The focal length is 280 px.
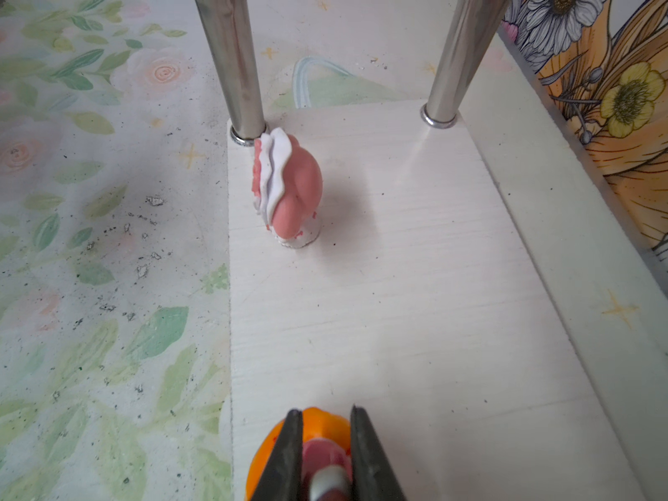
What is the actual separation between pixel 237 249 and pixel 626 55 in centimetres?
44.6

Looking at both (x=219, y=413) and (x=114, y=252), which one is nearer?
(x=219, y=413)

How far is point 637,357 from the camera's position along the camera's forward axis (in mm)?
233

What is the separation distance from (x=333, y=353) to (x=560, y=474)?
0.126 metres

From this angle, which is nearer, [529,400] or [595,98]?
[529,400]

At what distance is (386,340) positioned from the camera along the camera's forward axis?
162mm

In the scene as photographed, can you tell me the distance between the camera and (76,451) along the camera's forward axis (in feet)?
0.587

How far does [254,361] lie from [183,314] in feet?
0.354

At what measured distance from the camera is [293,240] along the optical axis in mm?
178

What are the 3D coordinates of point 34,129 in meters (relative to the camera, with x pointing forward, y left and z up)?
(0.302, 0.326, 0.123)

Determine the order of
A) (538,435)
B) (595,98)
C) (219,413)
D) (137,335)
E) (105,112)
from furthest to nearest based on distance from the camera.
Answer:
(595,98) → (105,112) → (137,335) → (219,413) → (538,435)

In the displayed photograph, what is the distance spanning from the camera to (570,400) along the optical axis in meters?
0.154

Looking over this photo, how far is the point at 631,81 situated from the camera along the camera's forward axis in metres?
0.317

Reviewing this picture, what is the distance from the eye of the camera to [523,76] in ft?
1.287

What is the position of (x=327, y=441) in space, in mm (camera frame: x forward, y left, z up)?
(86, 2, -56)

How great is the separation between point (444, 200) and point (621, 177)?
27.3 centimetres

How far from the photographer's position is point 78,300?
0.735 feet
